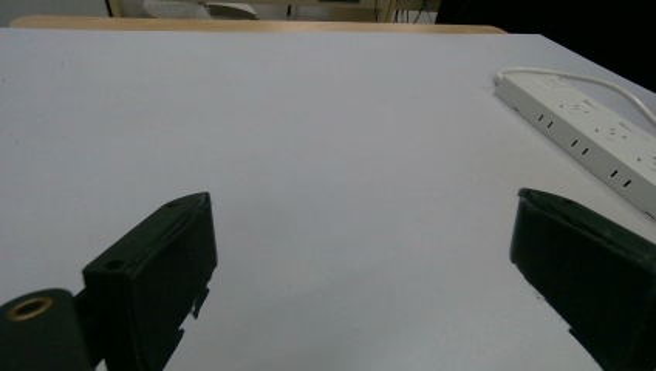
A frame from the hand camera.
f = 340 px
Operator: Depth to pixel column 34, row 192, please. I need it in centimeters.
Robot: Estimated at 19.1 centimeters.
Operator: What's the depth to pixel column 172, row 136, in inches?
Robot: Around 9.7 inches.
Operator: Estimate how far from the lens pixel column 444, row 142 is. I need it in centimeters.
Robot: Roughly 30.2 centimeters from the viewpoint.
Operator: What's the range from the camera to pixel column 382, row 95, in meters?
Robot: That's 0.349 meters.
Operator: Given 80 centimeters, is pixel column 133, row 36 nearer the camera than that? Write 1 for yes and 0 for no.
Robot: 1
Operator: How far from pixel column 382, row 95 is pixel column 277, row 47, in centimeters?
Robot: That's roughly 14.1 centimeters.
